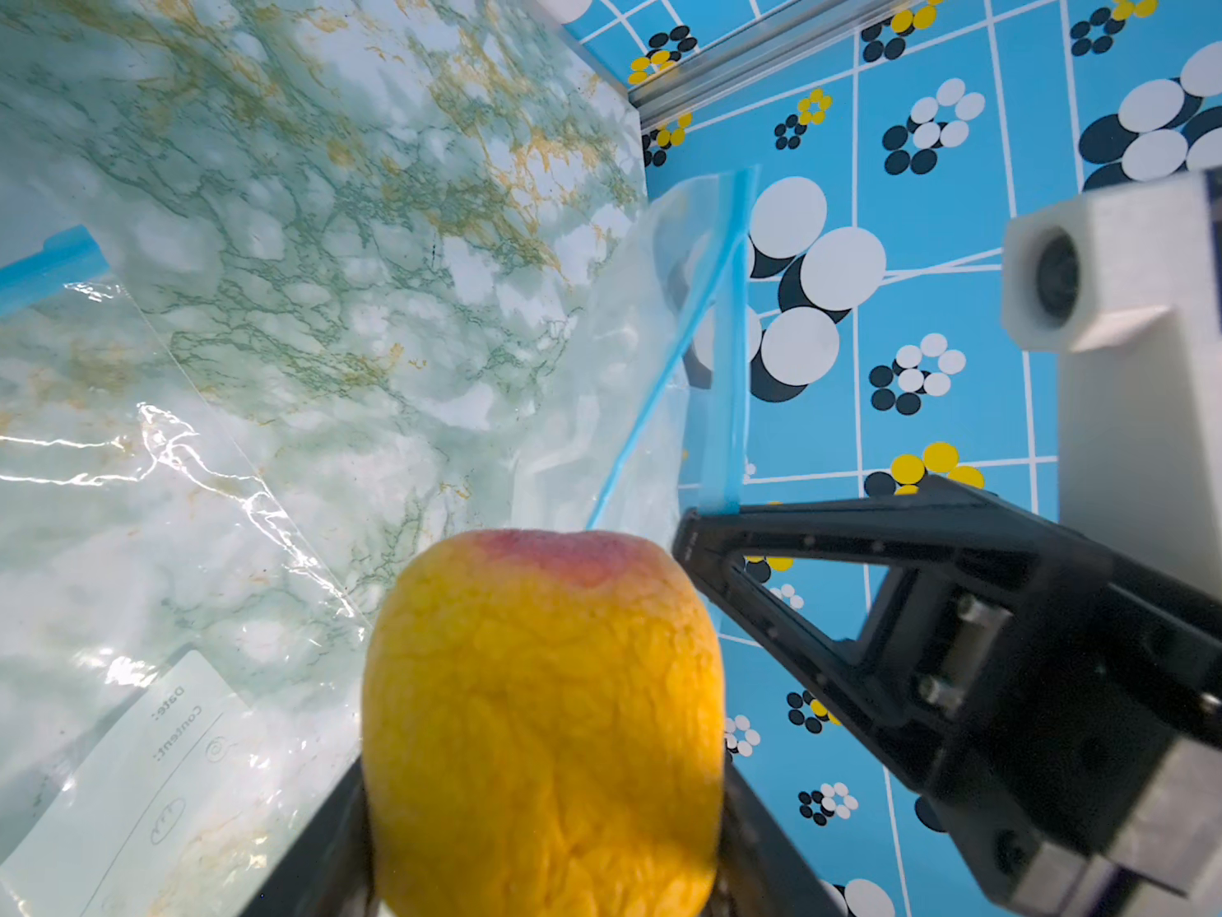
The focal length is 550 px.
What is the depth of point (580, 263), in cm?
50.0
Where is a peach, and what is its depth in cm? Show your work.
Position in the image: (541, 745)
Edges: (362, 751), (723, 751)
Span in the image = 723 - 362 = 361 px
Actual span ≈ 5.1 cm
Distance = focal length × actual span / span in the image = 550 × 5.1 / 361 = 7.8 cm
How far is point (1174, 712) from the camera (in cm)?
10.6
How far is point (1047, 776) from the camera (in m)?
0.122
